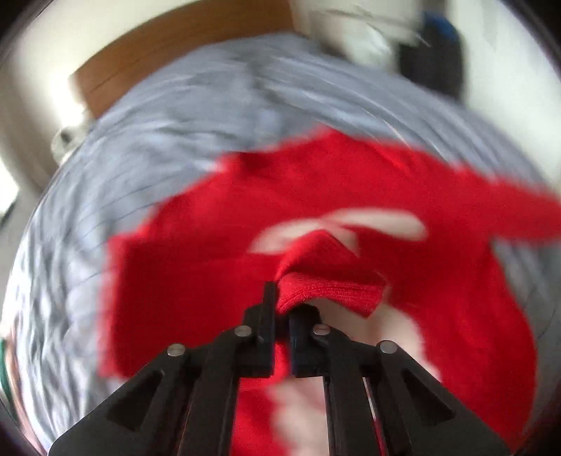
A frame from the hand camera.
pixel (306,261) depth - 12 cm.
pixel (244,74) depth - 56 cm.
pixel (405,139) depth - 24 cm.
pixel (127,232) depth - 22 cm.
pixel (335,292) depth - 10 cm.
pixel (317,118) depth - 29 cm.
